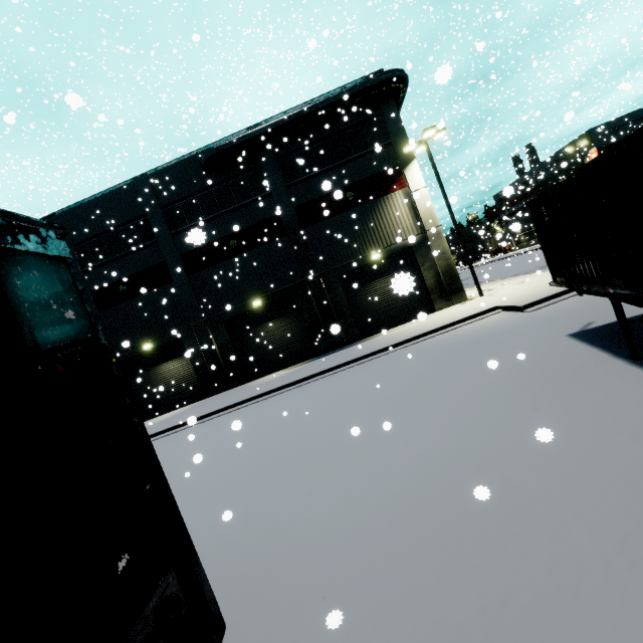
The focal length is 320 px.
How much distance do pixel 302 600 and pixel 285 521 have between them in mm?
1597

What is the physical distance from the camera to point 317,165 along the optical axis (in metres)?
20.2

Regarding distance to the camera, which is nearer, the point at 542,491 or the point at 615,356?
the point at 542,491

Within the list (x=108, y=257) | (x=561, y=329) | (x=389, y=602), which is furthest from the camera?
(x=108, y=257)

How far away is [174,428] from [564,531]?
1620 centimetres

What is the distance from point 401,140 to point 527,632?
21.9 meters

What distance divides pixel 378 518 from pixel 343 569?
83 centimetres

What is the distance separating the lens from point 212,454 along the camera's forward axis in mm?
9945

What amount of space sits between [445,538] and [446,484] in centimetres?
97

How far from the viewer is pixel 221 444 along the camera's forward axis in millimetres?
10633

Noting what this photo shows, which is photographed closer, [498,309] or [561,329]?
[561,329]

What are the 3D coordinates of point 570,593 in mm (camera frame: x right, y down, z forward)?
(2065, 2257, 2670)

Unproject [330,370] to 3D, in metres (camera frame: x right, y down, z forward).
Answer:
(0.40, 2.31, 15.23)

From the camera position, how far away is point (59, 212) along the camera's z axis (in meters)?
21.1

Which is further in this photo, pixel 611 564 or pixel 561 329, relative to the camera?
pixel 561 329

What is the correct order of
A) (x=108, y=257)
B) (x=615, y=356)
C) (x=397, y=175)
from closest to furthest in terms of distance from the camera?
(x=615, y=356)
(x=397, y=175)
(x=108, y=257)

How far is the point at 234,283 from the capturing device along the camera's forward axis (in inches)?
820

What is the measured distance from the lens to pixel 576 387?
5.76 meters

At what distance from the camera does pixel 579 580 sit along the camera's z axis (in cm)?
274

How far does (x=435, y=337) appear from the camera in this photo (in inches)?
565

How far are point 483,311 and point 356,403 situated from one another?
869cm

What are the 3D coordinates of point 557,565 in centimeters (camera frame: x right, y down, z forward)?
(214, 222, 292)

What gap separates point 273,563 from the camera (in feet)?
14.2
